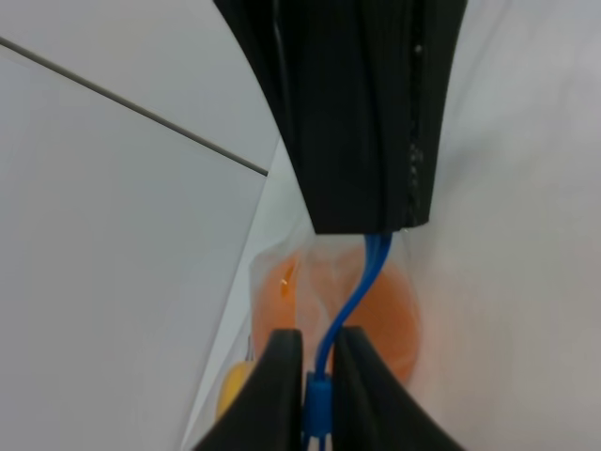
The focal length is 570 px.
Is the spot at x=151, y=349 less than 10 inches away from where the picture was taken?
Nope.
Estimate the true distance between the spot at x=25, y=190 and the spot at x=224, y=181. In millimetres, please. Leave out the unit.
198
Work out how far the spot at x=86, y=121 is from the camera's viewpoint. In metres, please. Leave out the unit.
0.542
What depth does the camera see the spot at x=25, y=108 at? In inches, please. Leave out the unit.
20.2
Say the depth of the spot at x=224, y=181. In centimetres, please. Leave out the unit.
61.9
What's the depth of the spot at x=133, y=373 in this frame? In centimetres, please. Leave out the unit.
52.1
